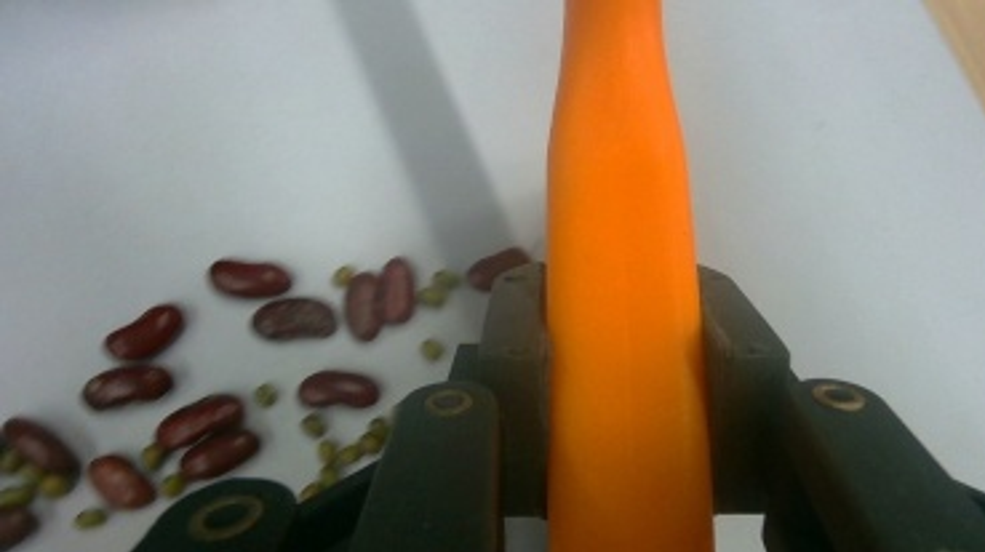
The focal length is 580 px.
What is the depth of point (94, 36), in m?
0.130
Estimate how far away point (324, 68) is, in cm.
14.3
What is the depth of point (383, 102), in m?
0.146
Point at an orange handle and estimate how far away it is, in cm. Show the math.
Location: (631, 460)
Opposite edges: (549, 322), (698, 318)
Size in pixels = √((698 − 549)² + (322 − 318)²) = 149 px
True size ≈ 1.9 cm
Distance from the camera = focal length × true size ÷ size in pixels = 580 × 1.9 ÷ 149 = 7.4 cm
